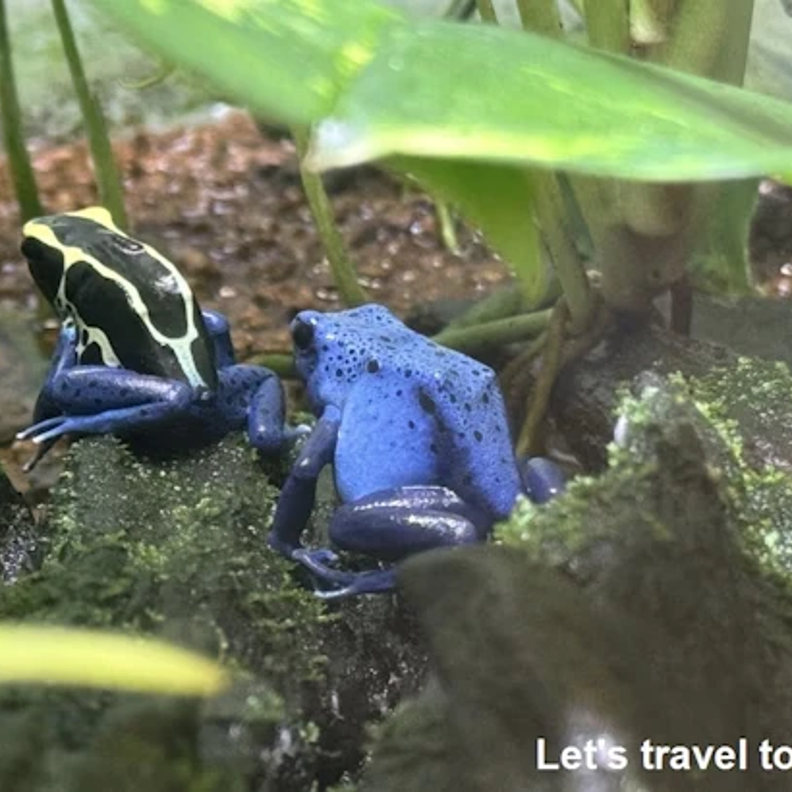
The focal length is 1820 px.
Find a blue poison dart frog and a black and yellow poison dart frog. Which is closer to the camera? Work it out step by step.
Blue poison dart frog: pixel (396, 449), depth ≈ 24.6 cm
Black and yellow poison dart frog: pixel (138, 346), depth ≈ 27.9 cm
Comparison: 24.6 < 27.9
Closer: blue poison dart frog
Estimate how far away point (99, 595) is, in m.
0.198
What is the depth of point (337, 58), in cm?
18.3
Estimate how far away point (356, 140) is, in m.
0.165
